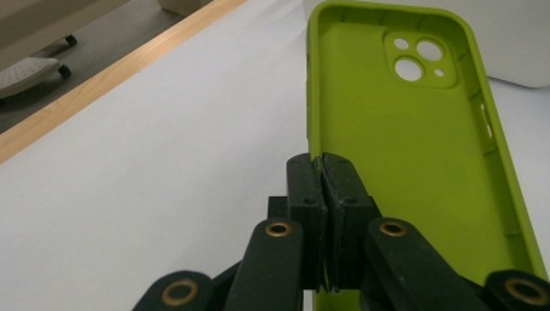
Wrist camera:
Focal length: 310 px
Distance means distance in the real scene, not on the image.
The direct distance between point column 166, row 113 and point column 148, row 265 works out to 16.7 centimeters.
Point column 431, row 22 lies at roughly 14.0 centimeters from the camera.
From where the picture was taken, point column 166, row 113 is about 33.7 centimeters away.
